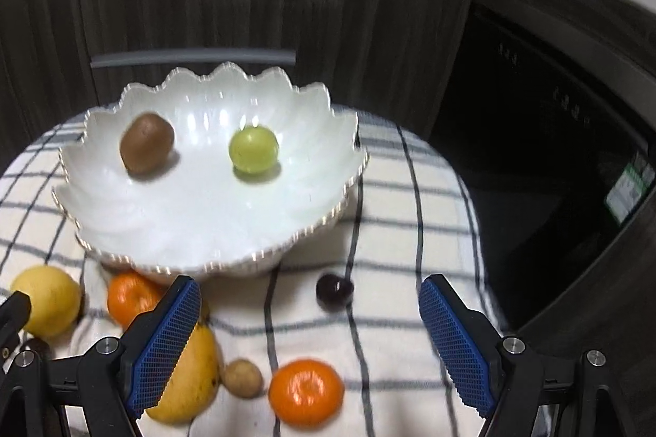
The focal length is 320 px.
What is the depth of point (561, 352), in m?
0.33
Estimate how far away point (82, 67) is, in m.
0.72
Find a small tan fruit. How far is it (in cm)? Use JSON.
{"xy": [241, 378], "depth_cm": 17.3}
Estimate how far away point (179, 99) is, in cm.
36.1
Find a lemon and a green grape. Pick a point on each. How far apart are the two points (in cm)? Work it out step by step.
Lemon: pixel (46, 300), depth ≈ 16.1 cm
Green grape: pixel (253, 149), depth ≈ 30.9 cm
Gap across the image ≈ 17.4 cm
Depth gap = 30.9 − 16.1 = 14.8 cm
Straight-line distance = √(gap across the image² + depth gap²) = √(17.4² + 14.8²) = 22.8 cm
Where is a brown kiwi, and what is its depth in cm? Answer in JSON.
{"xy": [146, 142], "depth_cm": 28.9}
